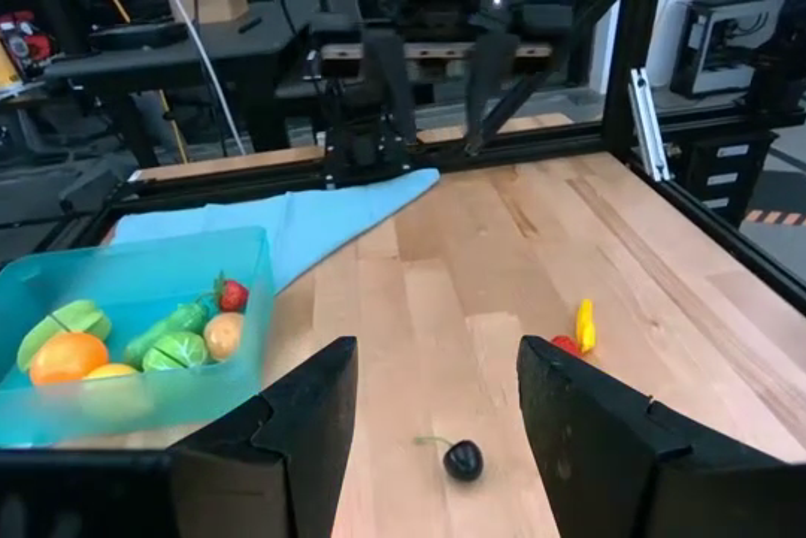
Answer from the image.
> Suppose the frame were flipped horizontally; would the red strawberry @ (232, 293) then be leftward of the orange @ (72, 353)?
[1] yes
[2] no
[1]
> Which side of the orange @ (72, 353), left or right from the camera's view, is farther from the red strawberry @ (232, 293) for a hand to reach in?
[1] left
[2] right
[1]
